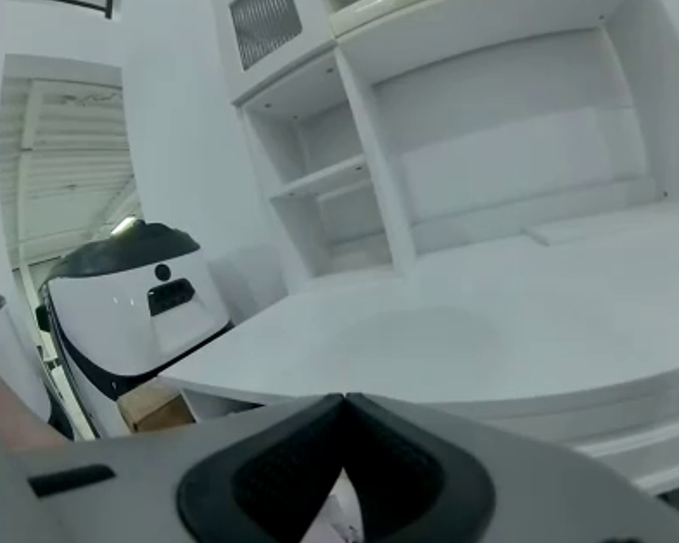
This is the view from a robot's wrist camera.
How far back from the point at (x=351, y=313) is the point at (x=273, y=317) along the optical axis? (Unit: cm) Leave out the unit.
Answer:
9.3
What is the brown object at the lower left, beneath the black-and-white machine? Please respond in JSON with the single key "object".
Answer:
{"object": "cardboard box"}
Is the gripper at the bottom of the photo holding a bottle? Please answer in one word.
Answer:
No
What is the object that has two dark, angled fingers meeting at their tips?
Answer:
A robotic gripper
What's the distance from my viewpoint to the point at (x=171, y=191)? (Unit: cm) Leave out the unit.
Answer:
109.6
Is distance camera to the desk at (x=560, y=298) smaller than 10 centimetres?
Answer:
nope
